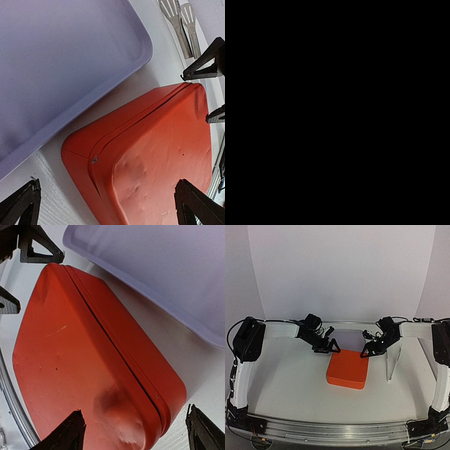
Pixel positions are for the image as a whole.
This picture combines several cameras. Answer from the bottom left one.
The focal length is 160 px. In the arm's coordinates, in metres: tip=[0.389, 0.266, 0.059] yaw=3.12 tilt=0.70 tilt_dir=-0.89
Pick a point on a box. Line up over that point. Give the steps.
Box: pixel (84, 356)
Spot straight below the gripper: (135, 420)
Error right in the image ≈ -0.035 m
Error up in the image ≈ 0.040 m
Image right, in the arm's axes = (cos(yaw), sin(yaw)) = (cos(3.12), sin(3.12)) = (-1.000, 0.022)
Image up, in the arm's axes = (-sin(yaw), cos(yaw)) = (-0.022, -1.000)
Move = error right × image right + error up × image up = -0.035 × (-1.000, 0.022) + 0.040 × (-0.022, -1.000) = (0.034, -0.041) m
Target = tip + move = (0.389, 0.266) + (0.034, -0.041) = (0.423, 0.225) m
Distance to move = √(0.034² + (-0.041)²) = 0.053 m
Lined up before moving (within 0.02 m)? 0.053 ≥ 0.02, so no
